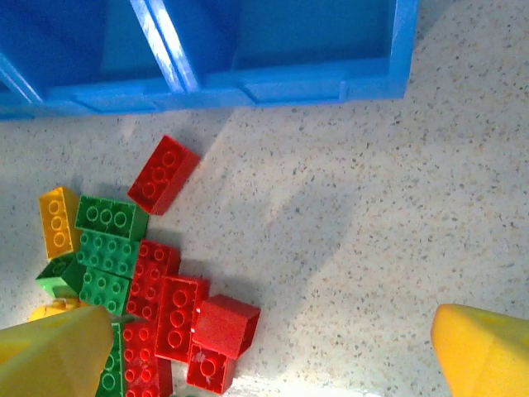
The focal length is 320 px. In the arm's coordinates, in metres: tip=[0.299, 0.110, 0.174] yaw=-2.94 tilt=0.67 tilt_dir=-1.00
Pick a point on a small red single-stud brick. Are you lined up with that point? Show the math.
Small red single-stud brick: at (226, 324)
Where the gripper would land if lowered straight down: (329, 278)
Gap right in the image ≈ -0.072 m
Gap up in the image ≈ -0.031 m
Image right, in the arm's axes = (cos(yaw), sin(yaw)) = (cos(-2.94), sin(-2.94)) = (-0.980, -0.200)
Image up, in the arm's axes = (-sin(yaw), cos(yaw)) = (0.200, -0.980)
Move = gap right × image right + gap up × image up = -0.072 × (-0.980, -0.200) + (-0.031) × (0.200, -0.980) = (0.064, 0.045) m
Target = tip + move = (0.299, 0.110) + (0.064, 0.045) = (0.363, 0.155) m
Length of the move = √(0.064² + 0.045²) = 0.078 m
Lined up (within 0.02 m)? 0.078 ≥ 0.02, so no
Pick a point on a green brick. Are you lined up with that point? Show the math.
Green brick: at (105, 289)
Where the gripper would land if lowered straight down: (329, 278)
Gap right in the image ≈ -0.192 m
Gap up in the image ≈ -0.012 m
Image right, in the arm's axes = (cos(yaw), sin(yaw)) = (cos(-2.94), sin(-2.94)) = (-0.980, -0.200)
Image up, in the arm's axes = (-sin(yaw), cos(yaw)) = (0.200, -0.980)
Move = gap right × image right + gap up × image up = -0.192 × (-0.980, -0.200) + (-0.012) × (0.200, -0.980) = (0.186, 0.050) m
Target = tip + move = (0.299, 0.110) + (0.186, 0.050) = (0.485, 0.160) m
Length of the move = √(0.186² + 0.050²) = 0.193 m
Lined up (within 0.02 m)? 0.193 ≥ 0.02, so no
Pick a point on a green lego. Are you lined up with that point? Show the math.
Green lego: at (59, 279)
Where the gripper would land if lowered straight down: (329, 278)
Gap right in the image ≈ -0.232 m
Gap up in the image ≈ -0.002 m
Image right, in the arm's axes = (cos(yaw), sin(yaw)) = (cos(-2.94), sin(-2.94)) = (-0.980, -0.200)
Image up, in the arm's axes = (-sin(yaw), cos(yaw)) = (0.200, -0.980)
Move = gap right × image right + gap up × image up = -0.232 × (-0.980, -0.200) + (-0.002) × (0.200, -0.980) = (0.227, 0.048) m
Target = tip + move = (0.299, 0.110) + (0.227, 0.048) = (0.526, 0.158) m
Length of the move = √(0.227² + 0.048²) = 0.232 m
Lined up (within 0.02 m)? 0.232 ≥ 0.02, so no
